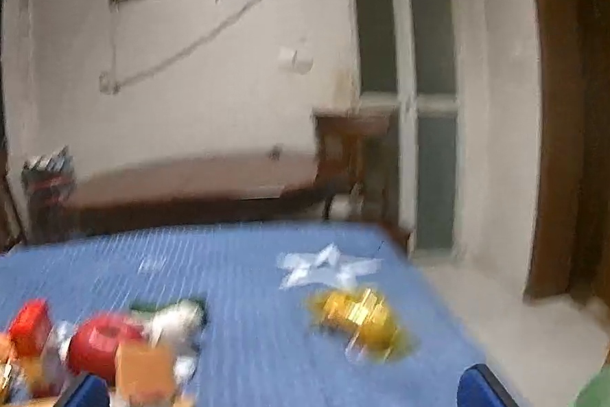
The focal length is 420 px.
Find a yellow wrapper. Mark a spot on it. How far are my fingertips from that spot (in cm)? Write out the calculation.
Where the fingertips would meet: at (291, 375), depth ≈ 12.9 cm
Yellow wrapper: at (361, 316), depth ≈ 39.2 cm
Forward = object depth - fingertip depth = 39.2 - 12.9 = 26.3 cm
Right of the fingertips ≈ 6.9 cm
Down from the fingertips ≈ 1.8 cm
Distance = sqrt(forward^2 + right^2 + down^2) = sqrt(26.3^2 + 6.9^2 + 1.8^2) = 27.2 cm
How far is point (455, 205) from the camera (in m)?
2.386
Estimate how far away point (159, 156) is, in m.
2.167
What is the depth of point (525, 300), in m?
1.927
